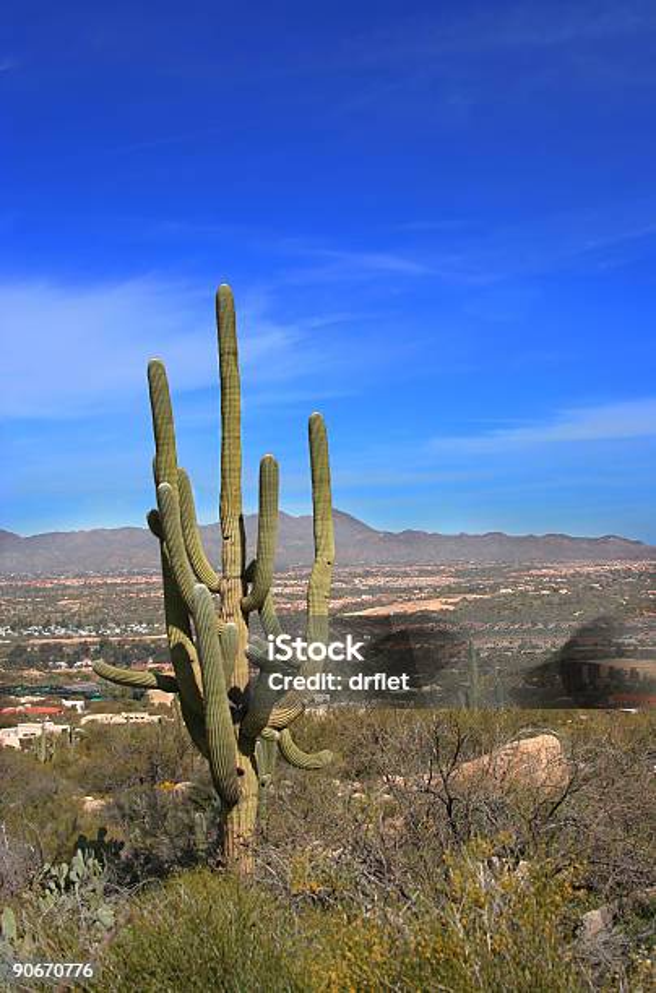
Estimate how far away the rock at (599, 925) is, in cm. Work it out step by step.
Edge pixels: (610, 905), (583, 939)
Real size ≈ 24.8 cm
Size in pixels = √((610 − 583)² + (939 − 905)²) = 43 px
Focal length ≈ 1060 px
Distance = focal length × real size ÷ size in pixels = 1060 × 24.8 ÷ 43 = 611.3 cm
